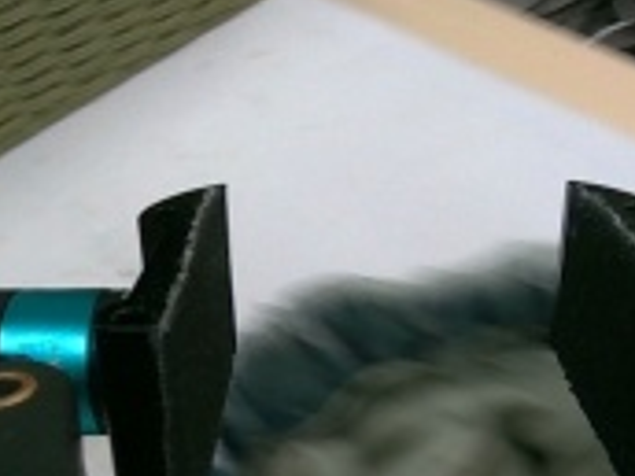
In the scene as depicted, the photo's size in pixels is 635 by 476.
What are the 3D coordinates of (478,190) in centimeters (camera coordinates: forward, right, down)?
(35.6, 7.1, -2.1)

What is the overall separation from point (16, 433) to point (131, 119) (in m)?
0.356

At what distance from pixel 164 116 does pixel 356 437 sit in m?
0.211

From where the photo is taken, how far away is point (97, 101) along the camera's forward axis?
1.380ft

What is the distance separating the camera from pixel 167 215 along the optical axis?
0.104 m

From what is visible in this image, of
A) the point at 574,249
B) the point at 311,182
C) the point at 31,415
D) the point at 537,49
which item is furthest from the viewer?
the point at 537,49

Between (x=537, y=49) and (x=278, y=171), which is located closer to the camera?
(x=278, y=171)

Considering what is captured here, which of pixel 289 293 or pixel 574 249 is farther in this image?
pixel 289 293

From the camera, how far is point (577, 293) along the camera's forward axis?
0.353 feet

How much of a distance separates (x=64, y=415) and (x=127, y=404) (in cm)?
1.3

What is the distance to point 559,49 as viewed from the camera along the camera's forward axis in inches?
17.62

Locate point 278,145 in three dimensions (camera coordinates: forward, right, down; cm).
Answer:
(38.6, -1.8, -4.3)

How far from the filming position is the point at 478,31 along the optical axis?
1.508 ft

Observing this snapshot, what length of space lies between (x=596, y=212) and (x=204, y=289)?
5.0 centimetres

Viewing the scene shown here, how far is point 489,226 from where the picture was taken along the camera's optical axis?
0.340m

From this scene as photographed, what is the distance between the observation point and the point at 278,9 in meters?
0.472

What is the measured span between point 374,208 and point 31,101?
0.175m

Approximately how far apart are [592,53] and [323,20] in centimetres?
15.0

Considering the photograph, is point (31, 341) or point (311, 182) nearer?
point (31, 341)

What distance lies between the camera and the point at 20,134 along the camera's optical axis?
1.304ft

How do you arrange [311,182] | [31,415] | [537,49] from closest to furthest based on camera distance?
1. [31,415]
2. [311,182]
3. [537,49]

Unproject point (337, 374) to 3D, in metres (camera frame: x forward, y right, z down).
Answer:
(0.294, 0.008, 0.051)

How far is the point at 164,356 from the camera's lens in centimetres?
8.1
